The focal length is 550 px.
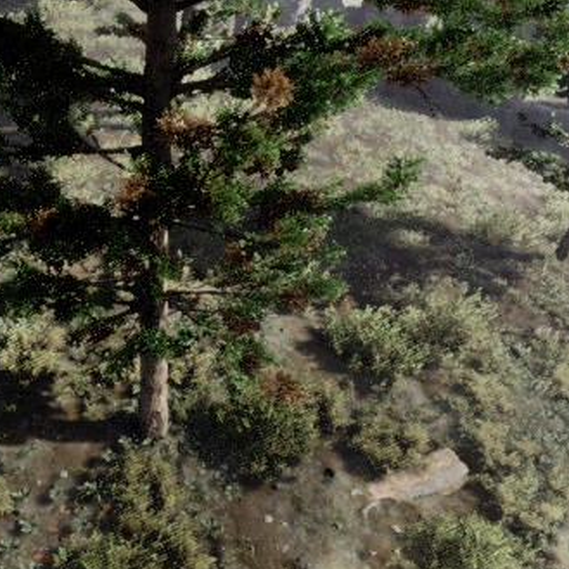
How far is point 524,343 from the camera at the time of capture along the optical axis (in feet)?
36.5

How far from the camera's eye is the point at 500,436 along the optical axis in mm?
8717

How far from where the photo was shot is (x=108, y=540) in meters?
5.82

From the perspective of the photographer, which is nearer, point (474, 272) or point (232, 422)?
point (232, 422)

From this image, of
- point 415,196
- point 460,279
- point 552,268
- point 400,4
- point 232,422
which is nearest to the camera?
point 400,4

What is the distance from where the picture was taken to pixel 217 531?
647 centimetres

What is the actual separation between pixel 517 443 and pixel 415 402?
4.81 ft

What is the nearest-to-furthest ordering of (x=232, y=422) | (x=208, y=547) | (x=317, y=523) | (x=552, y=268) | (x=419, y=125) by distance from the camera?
(x=208, y=547) → (x=317, y=523) → (x=232, y=422) → (x=552, y=268) → (x=419, y=125)

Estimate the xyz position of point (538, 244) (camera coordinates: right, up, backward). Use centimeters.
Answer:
(595, 92, -1451)

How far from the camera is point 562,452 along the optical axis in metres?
8.89

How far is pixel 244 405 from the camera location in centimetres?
772

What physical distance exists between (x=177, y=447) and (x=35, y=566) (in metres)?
2.26

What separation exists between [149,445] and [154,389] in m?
0.91

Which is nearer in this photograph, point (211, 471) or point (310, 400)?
point (211, 471)

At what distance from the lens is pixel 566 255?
13.9 metres

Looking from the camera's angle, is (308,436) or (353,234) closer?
(308,436)

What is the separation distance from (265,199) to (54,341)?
4.55 metres

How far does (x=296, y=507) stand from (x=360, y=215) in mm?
8278

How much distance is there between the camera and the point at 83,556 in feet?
18.1

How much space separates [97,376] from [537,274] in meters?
9.74

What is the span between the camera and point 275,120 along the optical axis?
10.8ft

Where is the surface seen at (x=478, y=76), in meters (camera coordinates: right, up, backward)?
(1.59, 1.76, -5.10)

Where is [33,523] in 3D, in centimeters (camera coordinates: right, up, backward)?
(-295, -281, -604)
